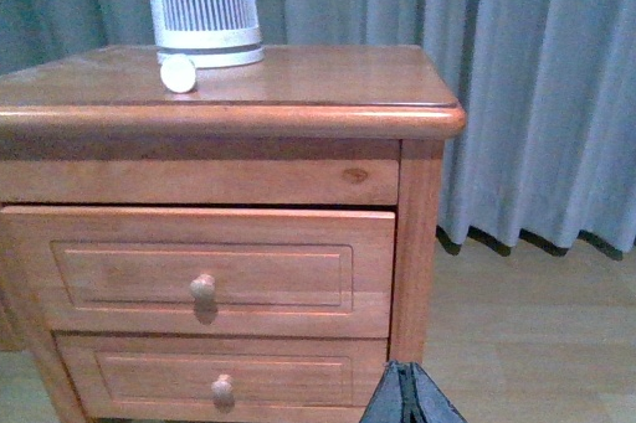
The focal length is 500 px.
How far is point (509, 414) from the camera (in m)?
0.80
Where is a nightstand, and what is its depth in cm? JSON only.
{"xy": [211, 253], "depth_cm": 49.6}
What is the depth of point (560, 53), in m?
0.98
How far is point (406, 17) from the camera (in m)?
0.94
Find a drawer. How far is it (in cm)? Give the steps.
Position in the image: (288, 272)
Opposite edges: (23, 267), (390, 275)
Size in pixels = √((390 - 23)² + (275 - 267)²) = 367 px
Actual size ≈ 38.6 cm
Distance = focal length × actual size / size in pixels = 500 × 38.6 / 367 = 52.6 cm
